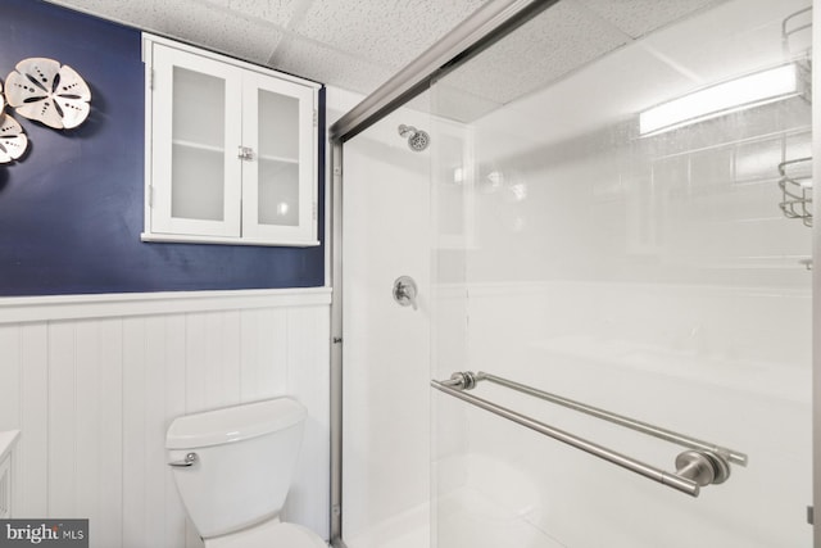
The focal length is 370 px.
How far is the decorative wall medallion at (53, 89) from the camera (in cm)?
114.6
